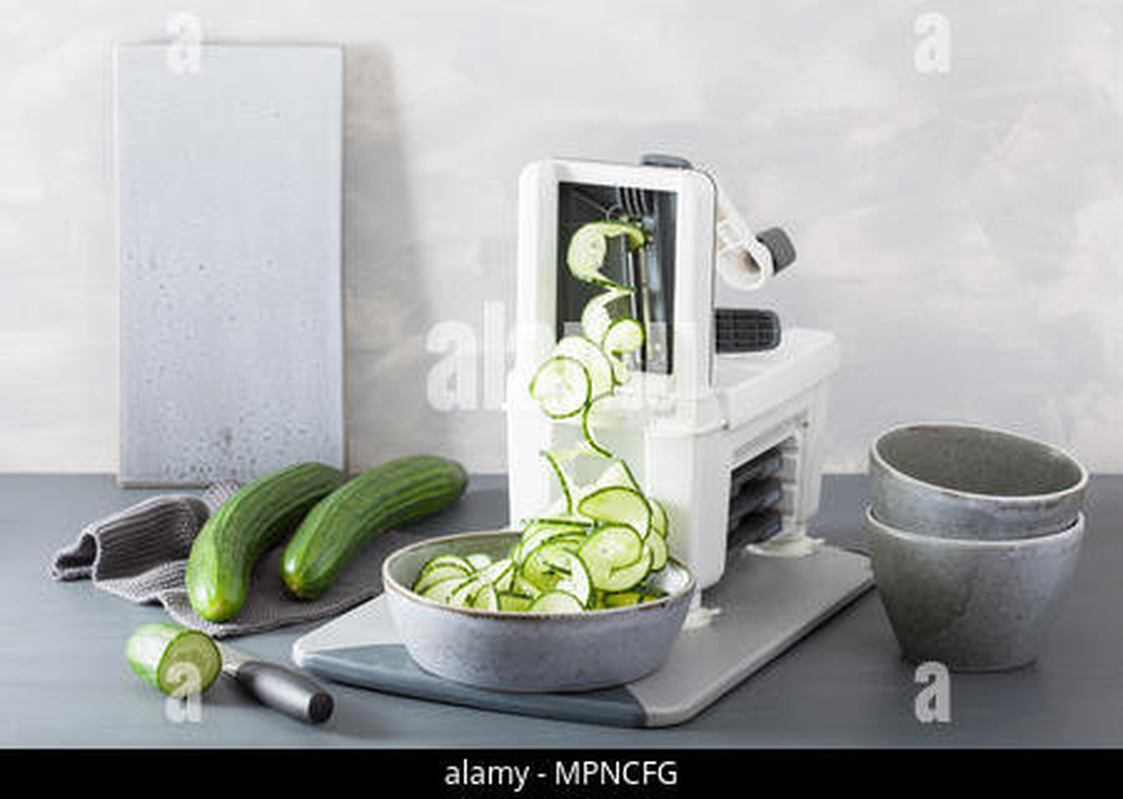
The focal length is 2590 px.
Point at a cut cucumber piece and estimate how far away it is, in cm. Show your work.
Position in the image: (173, 657)
Edges: (126, 645), (218, 672)
Apparent span = √((218 − 126)² + (672 − 645)²) = 96 px
Physical span ≈ 5.7 cm
Depth = focal length × physical span ÷ apparent span = 2590 × 5.7 ÷ 96 = 153.8 cm
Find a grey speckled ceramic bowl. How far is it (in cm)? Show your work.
Position in the image: (530, 632)
Edges: (390, 612), (670, 645)
Apparent span = √((670 − 390)² + (645 − 612)²) = 282 px
Physical span ≈ 16.3 cm
Depth = focal length × physical span ÷ apparent span = 2590 × 16.3 ÷ 282 = 149.7 cm
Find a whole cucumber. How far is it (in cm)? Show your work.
Position in the image: (365, 518)
Edges: (283, 575), (452, 460)
Apparent span = √((452 − 283)² + (575 − 460)²) = 204 px
Physical span ≈ 14.2 cm
Depth = focal length × physical span ÷ apparent span = 2590 × 14.2 ÷ 204 = 180.3 cm
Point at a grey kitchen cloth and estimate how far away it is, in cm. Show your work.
Position in the image: (163, 565)
Edges: (61, 550), (380, 590)
Apparent span = √((380 − 61)² + (590 − 550)²) = 321 px
Physical span ≈ 21.8 cm
Depth = focal length × physical span ÷ apparent span = 2590 × 21.8 ÷ 321 = 175.9 cm
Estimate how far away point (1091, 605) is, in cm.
170.7
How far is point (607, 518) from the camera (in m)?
1.577
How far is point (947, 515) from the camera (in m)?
1.541
